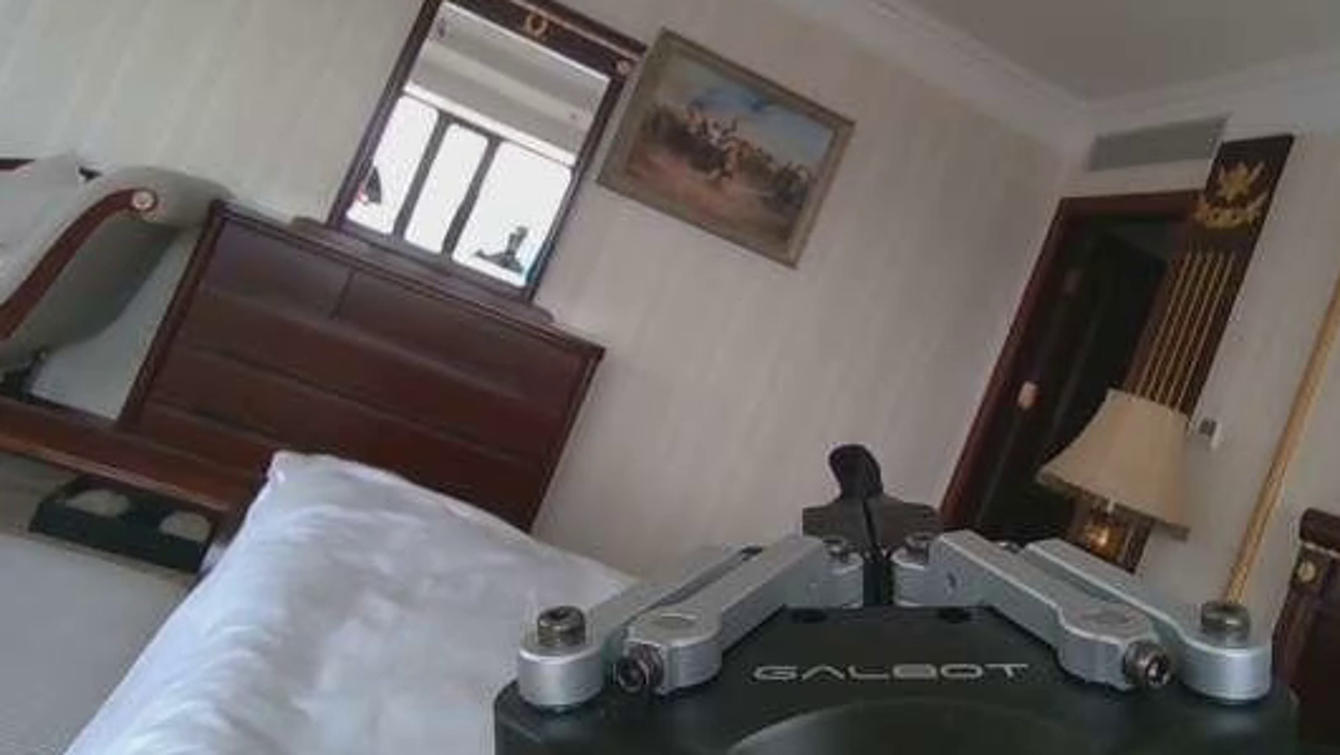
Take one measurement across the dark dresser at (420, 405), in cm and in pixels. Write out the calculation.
Real size ≈ 114.9 cm
Edges: (169, 310), (559, 458)
Size in the image = √((559 - 169)² + (458 - 310)²) = 417 px
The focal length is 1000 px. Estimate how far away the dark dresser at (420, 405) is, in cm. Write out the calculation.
Distance = focal length · real size / size in the image = 1000 · 114.9 / 417 = 275.5 cm
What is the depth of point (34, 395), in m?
2.990
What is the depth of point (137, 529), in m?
2.532
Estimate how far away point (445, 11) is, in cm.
331.7
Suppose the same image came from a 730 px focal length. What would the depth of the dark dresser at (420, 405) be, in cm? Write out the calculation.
Distance = focal length · real size / size in the image = 730 · 114.9 / 417 = 201.1 cm
